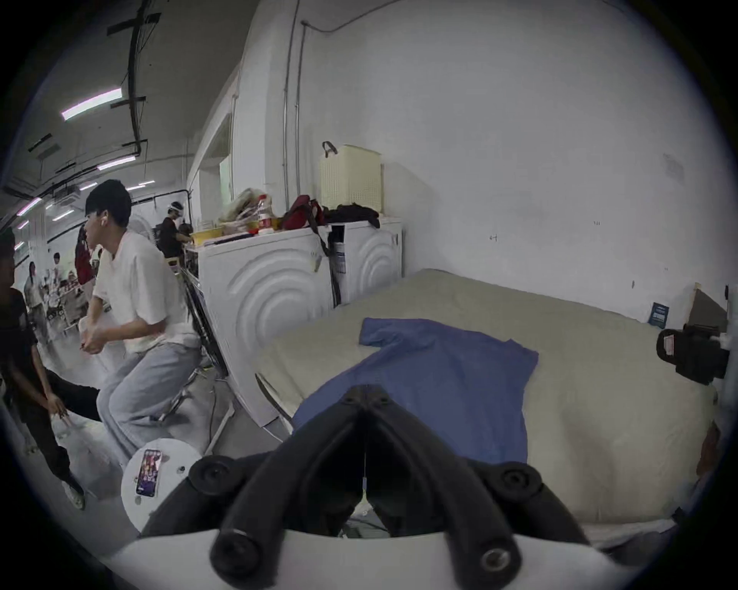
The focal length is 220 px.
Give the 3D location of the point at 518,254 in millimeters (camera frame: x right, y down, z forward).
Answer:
(884, -246, 1084)

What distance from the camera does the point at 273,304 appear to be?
2.589 feet

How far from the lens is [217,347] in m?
0.68

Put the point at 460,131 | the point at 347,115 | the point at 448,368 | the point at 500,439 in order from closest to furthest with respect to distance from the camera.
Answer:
the point at 500,439, the point at 448,368, the point at 460,131, the point at 347,115

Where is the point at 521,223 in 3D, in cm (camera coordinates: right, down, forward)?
(88.1, -42.1, 101.9)

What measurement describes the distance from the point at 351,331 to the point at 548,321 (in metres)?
0.80

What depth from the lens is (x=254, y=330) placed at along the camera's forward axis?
0.74 meters

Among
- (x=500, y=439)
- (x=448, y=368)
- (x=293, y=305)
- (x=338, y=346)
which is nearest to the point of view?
(x=500, y=439)

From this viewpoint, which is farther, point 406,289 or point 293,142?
point 293,142

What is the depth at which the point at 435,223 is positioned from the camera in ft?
4.54

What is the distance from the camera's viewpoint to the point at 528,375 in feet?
1.48

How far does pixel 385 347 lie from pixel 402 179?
1.29 meters

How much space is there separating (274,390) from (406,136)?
167.7 cm

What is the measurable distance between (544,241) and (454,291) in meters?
0.64

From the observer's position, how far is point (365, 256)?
116.2 centimetres

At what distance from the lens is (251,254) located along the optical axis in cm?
67.4

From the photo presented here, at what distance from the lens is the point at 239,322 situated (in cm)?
68.8

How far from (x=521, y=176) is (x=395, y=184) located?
34.64 inches

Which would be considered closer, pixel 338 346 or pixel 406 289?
pixel 338 346

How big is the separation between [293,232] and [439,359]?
26.66 inches

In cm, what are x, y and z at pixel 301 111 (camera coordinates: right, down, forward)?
(-60.0, -163.4, 141.7)

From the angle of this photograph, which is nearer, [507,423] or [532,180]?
[507,423]

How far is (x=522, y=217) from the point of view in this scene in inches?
39.49
